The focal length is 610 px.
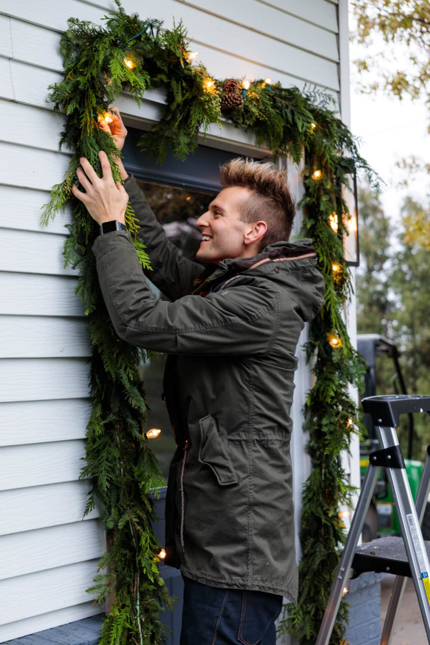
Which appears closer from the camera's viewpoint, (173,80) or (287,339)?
(287,339)

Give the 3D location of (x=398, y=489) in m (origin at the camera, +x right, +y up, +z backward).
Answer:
(0.64, -0.58, -2.12)

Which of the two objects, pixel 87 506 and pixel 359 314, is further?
pixel 359 314

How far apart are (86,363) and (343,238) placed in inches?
62.8

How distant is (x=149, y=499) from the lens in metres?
2.27

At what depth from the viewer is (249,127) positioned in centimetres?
287

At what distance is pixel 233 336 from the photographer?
187cm

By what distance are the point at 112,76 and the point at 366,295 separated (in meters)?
17.3

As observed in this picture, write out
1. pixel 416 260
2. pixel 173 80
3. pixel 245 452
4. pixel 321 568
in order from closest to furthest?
pixel 245 452, pixel 173 80, pixel 321 568, pixel 416 260

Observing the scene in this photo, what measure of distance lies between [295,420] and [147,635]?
1.29 m

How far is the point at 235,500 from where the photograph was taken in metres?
1.92

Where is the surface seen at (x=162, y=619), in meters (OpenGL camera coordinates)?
(-0.24, -1.35, -2.77)

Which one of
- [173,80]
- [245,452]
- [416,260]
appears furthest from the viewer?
[416,260]

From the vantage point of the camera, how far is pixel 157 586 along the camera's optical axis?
225cm

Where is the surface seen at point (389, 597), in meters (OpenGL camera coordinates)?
(1.53, -2.42, -5.34)

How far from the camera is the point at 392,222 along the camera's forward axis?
61.8 feet

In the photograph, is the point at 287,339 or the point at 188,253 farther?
the point at 188,253

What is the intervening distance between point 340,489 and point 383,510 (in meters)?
3.42

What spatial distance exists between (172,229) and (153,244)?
100 centimetres

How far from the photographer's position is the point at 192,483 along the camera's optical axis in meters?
1.97

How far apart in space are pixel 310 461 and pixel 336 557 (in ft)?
1.55

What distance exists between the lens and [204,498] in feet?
6.38

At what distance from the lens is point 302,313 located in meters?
2.10
